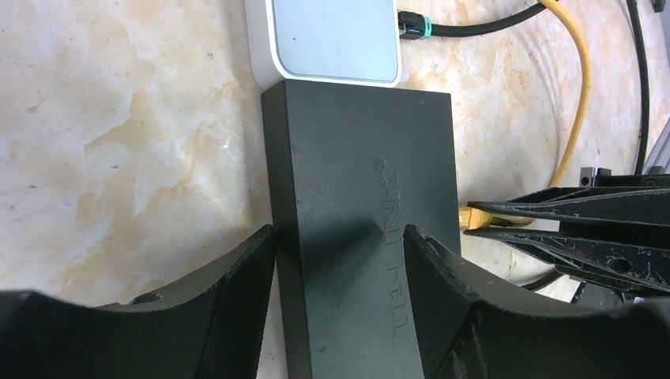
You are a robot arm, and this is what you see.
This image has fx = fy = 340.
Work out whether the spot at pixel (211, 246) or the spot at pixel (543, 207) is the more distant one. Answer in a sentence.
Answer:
That would be the spot at pixel (543, 207).
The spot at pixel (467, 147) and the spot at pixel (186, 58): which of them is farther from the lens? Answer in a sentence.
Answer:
The spot at pixel (467, 147) is further away.
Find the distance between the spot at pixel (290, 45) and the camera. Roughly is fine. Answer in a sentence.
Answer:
The spot at pixel (290, 45) sits about 14 centimetres away.
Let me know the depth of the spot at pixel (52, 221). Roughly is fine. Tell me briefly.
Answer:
11 centimetres, roughly.
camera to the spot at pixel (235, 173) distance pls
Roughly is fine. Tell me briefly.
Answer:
Somewhere near 15 centimetres.
